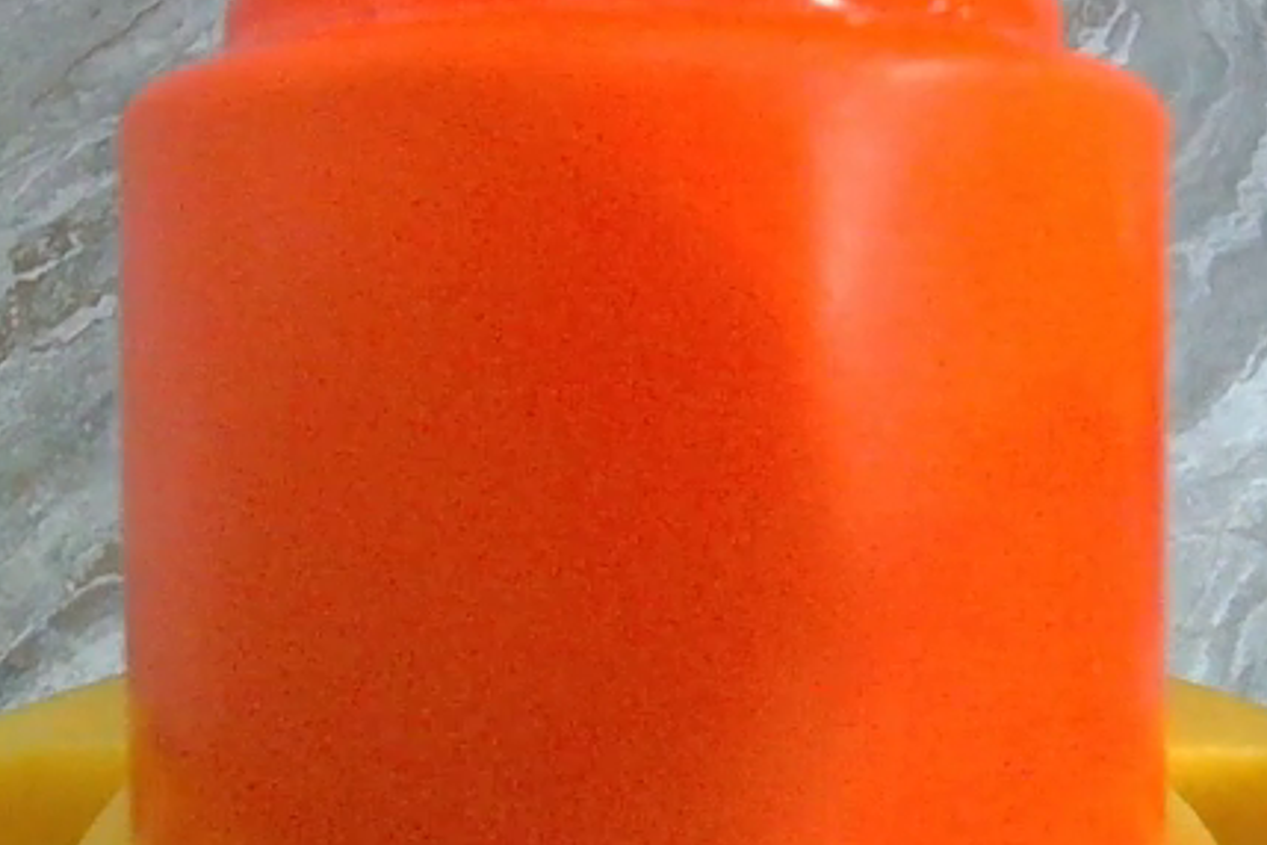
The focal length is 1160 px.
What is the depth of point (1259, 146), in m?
0.43
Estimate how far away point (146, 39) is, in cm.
43.1
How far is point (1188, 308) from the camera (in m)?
0.39
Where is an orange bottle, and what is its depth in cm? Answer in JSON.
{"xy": [642, 231], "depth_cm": 4.6}
